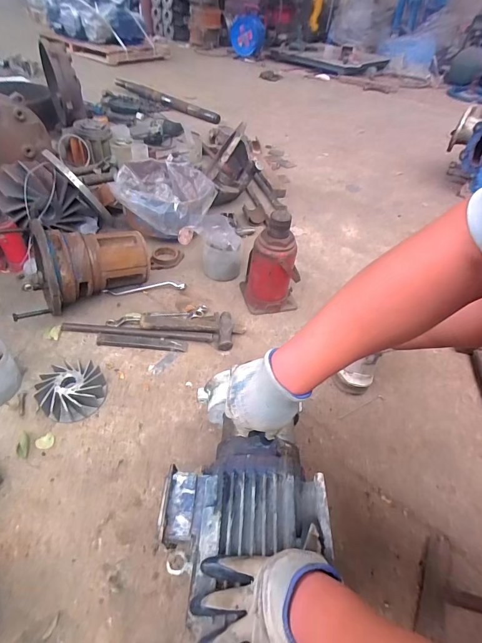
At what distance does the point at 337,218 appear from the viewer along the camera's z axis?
150.2cm

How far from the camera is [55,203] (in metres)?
1.150

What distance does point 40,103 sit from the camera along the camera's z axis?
2159mm

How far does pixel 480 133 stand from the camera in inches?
60.51

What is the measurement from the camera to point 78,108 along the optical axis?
1.739m

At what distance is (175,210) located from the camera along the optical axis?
111.0cm

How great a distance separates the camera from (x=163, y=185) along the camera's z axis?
4.515ft

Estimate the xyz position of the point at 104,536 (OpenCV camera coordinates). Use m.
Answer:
(-0.242, 0.382, 0.619)

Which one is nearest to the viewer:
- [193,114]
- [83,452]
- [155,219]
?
[83,452]

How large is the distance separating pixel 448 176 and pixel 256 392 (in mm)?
1931

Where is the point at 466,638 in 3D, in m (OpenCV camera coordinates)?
(0.363, 0.511, 0.561)

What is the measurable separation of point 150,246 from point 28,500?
846 millimetres

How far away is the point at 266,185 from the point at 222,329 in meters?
0.932

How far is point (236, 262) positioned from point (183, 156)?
91.5 centimetres

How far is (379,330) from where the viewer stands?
1.187 feet

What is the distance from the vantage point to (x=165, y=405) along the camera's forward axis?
0.800 meters

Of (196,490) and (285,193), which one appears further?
(285,193)

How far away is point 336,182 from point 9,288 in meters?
1.502

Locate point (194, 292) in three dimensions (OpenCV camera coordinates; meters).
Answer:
(-0.142, -0.089, 1.066)

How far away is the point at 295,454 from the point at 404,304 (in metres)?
0.335

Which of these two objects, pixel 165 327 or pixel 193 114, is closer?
pixel 165 327

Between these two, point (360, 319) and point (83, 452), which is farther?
point (83, 452)

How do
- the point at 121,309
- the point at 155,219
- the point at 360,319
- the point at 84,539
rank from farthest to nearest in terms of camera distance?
1. the point at 155,219
2. the point at 121,309
3. the point at 84,539
4. the point at 360,319
